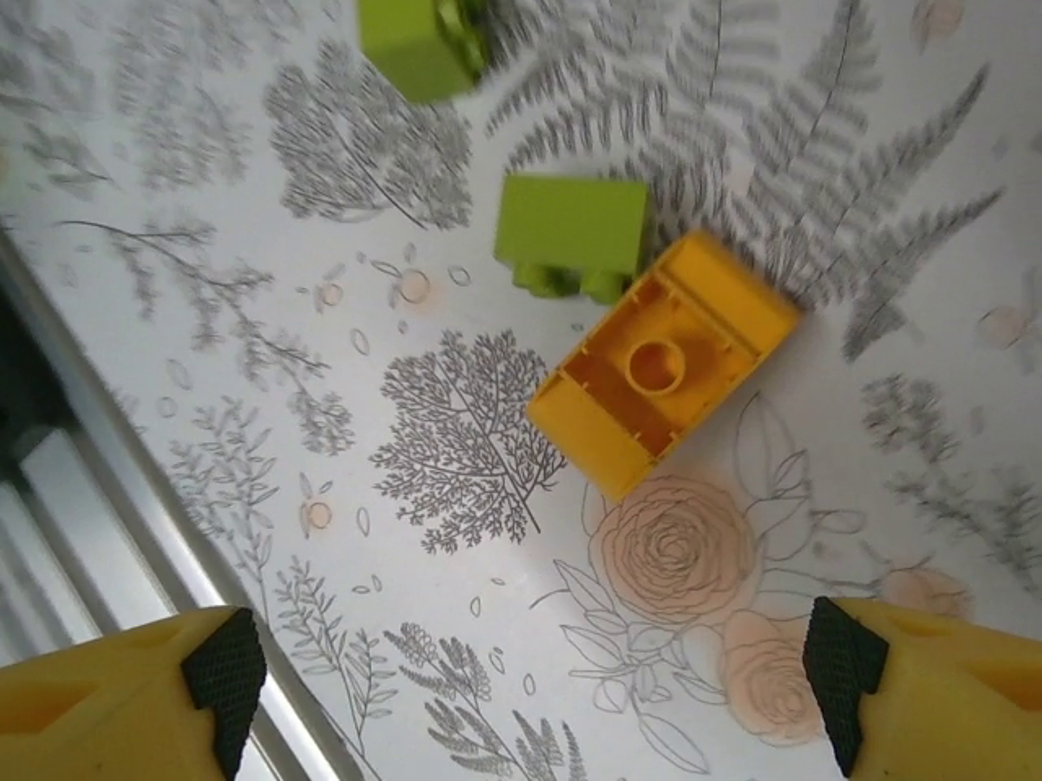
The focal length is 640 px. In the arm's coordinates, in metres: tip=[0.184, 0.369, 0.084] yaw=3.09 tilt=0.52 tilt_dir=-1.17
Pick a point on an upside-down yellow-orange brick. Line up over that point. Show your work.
Upside-down yellow-orange brick: at (660, 368)
Spot straight below the gripper: (600, 533)
Error right in the image: about 0.017 m
Error up in the image: about 0.042 m
Image right, in the arm's axes = (cos(yaw), sin(yaw)) = (cos(3.09), sin(3.09)) = (-0.999, 0.052)
Image up, in the arm's axes = (-sin(yaw), cos(yaw)) = (-0.052, -0.999)
Move = error right * image right + error up * image up = 0.017 * (-0.999, 0.052) + 0.042 * (-0.052, -0.999) = (-0.019, -0.041) m
Goal = tip + move = (0.184, 0.369) + (-0.019, -0.041) = (0.165, 0.328) m
Distance to move = sqrt((-0.019)^2 + (-0.041)^2) = 0.045 m
Lined up already (within 0.02 m)? 0.045 >= 0.02, so no
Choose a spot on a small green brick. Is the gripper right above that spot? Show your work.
Small green brick: at (570, 236)
Spot straight below the gripper: (600, 533)
Error right in the image: about -0.001 m
Error up in the image: about 0.070 m
Image right, in the arm's axes = (cos(yaw), sin(yaw)) = (cos(3.09), sin(3.09)) = (-0.999, 0.052)
Image up, in the arm's axes = (-sin(yaw), cos(yaw)) = (-0.052, -0.999)
Move = error right * image right + error up * image up = -0.001 * (-0.999, 0.052) + 0.070 * (-0.052, -0.999) = (-0.003, -0.070) m
Goal = tip + move = (0.184, 0.369) + (-0.003, -0.070) = (0.181, 0.299) m
Distance to move = sqrt((-0.003)^2 + (-0.070)^2) = 0.070 m
Lined up (within 0.02 m)? 0.070 >= 0.02, so no
